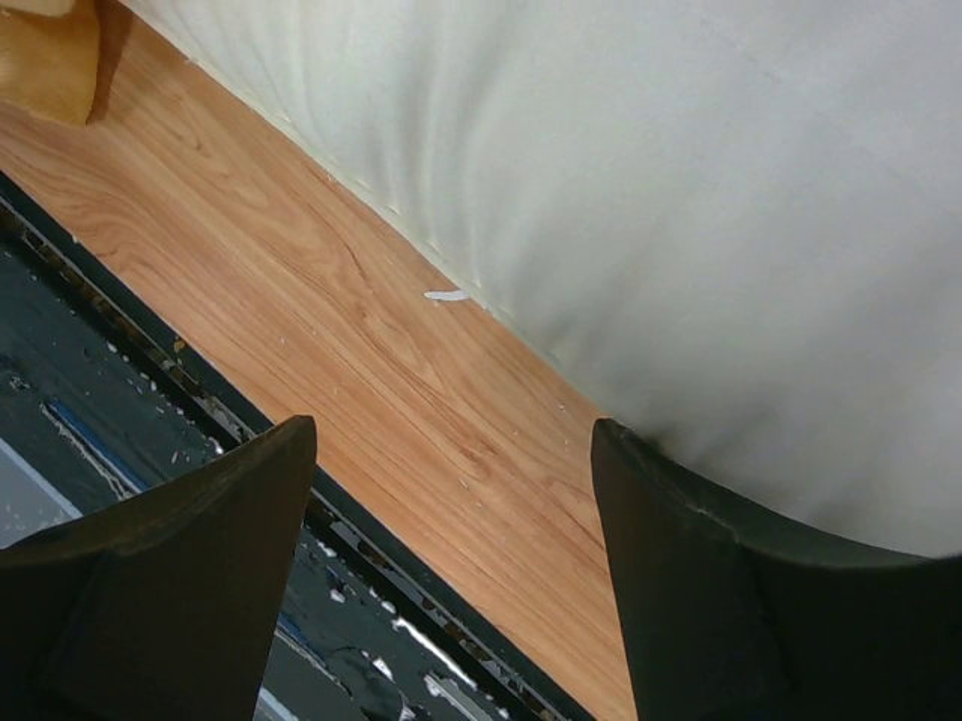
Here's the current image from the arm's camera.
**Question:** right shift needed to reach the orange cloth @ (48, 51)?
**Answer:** No.

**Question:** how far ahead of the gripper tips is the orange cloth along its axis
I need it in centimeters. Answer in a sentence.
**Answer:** The approach depth from the fingertips to the orange cloth is about 13.6 cm.

